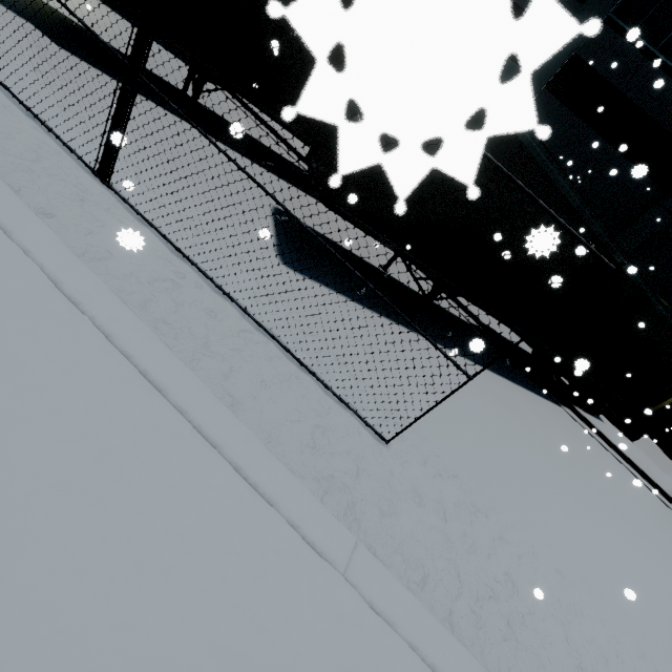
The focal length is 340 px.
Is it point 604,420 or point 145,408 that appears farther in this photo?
point 604,420

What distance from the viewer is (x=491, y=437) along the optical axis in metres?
6.79

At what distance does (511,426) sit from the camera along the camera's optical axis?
25.9 feet

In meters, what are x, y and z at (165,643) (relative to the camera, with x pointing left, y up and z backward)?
(0.91, -1.63, -1.78)

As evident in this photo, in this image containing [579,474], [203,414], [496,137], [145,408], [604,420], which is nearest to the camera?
[145,408]

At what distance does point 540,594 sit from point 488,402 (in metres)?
5.43

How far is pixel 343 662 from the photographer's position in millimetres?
2236

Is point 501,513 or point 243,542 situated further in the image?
point 501,513

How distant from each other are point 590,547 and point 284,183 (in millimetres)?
11195

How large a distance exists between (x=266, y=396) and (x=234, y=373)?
0.42m

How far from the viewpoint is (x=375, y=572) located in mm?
2783

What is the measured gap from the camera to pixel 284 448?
3312mm

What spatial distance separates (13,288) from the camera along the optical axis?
2570 mm

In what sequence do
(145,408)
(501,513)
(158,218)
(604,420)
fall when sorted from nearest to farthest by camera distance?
(145,408) → (158,218) → (501,513) → (604,420)

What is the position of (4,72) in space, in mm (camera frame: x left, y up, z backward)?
(4695, 3728, -4762)

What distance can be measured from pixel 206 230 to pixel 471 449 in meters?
5.77

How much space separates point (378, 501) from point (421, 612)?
991mm

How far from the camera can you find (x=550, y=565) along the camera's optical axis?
4840 mm

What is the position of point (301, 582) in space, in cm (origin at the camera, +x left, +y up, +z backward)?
(24, -176, -241)

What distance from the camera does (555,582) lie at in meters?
4.59

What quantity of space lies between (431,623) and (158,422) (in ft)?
9.02

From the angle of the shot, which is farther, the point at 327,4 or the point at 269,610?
the point at 269,610

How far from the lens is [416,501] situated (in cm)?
394
